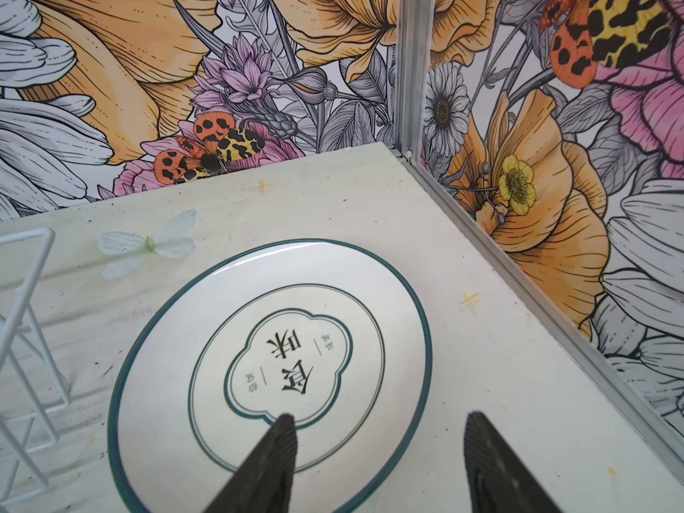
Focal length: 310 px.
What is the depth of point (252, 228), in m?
0.364
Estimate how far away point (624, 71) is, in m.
0.229
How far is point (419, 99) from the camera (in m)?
0.489
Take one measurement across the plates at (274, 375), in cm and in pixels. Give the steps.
Actual size ≈ 19.1 cm
Endpoints: (126, 374), (429, 377)
Size in the image = √((429 − 126)² + (377 − 374)²) = 303 px
